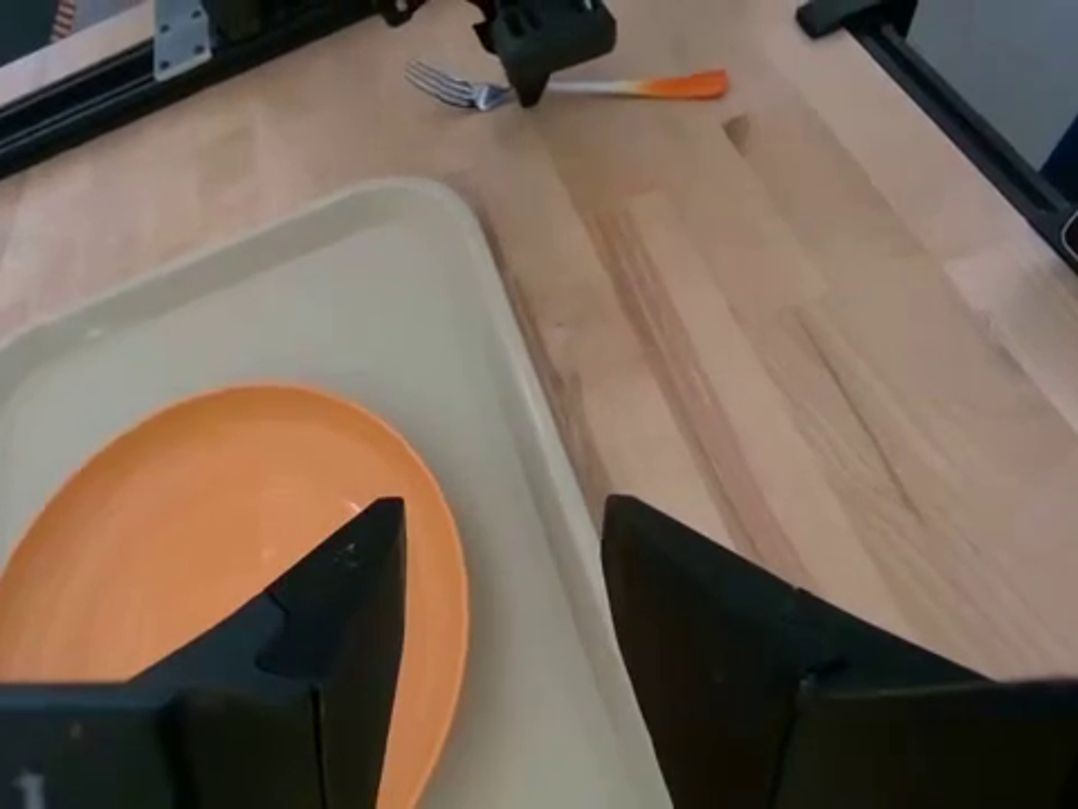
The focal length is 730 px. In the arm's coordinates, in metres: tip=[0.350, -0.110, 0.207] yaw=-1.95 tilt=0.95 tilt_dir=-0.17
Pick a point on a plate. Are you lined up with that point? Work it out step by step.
Plate: pixel (207, 497)
Going straight down, the gripper lands at: (623, 746)
Error right in the picture ≈ -0.201 m
Error up in the picture ≈ 0.128 m
Picture right, in the arm's axes = (cos(yaw), sin(yaw)) = (cos(-1.95), sin(-1.95)) = (-0.370, -0.929)
Picture up, in the arm's axes = (-sin(yaw), cos(yaw)) = (0.929, -0.370)
Move = error right × picture right + error up × picture up = -0.201 × (-0.370, -0.929) + 0.128 × (0.929, -0.370) = (0.193, 0.139) m
New position = tip + move = (0.350, -0.110) + (0.193, 0.139) = (0.543, 0.029) m
Distance to move = √(0.193² + 0.139²) = 0.238 m
Lined up (within 0.02 m)? 0.238 ≥ 0.02, so no
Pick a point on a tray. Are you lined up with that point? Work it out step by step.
Tray: pixel (346, 304)
Going straight down, the gripper lands at: (623, 746)
Error right in the picture ≈ -0.131 m
Error up in the picture ≈ 0.248 m
Picture right, in the arm's axes = (cos(yaw), sin(yaw)) = (cos(-1.95), sin(-1.95)) = (-0.370, -0.929)
Picture up, in the arm's axes = (-sin(yaw), cos(yaw)) = (0.929, -0.370)
Move = error right × picture right + error up × picture up = -0.131 × (-0.370, -0.929) + 0.248 × (0.929, -0.370) = (0.279, 0.030) m
New position = tip + move = (0.350, -0.110) + (0.279, 0.030) = (0.629, -0.080) m
Distance to move = √(0.279² + 0.030²) = 0.281 m
Lined up (within 0.02 m)? 0.281 ≥ 0.02, so no
